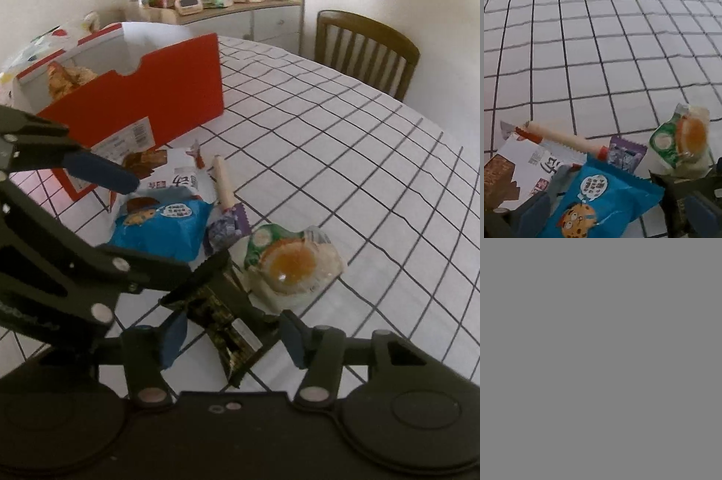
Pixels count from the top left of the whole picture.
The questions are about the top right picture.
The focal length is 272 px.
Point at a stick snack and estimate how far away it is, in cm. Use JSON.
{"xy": [563, 139], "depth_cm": 21.7}
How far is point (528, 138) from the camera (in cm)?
19.8
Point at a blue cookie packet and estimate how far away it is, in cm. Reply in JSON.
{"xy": [592, 215], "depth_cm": 15.6}
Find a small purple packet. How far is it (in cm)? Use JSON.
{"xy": [624, 153], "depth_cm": 20.4}
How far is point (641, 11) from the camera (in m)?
0.354
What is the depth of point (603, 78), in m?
0.271
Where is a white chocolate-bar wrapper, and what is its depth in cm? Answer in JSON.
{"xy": [520, 172], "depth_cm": 17.7}
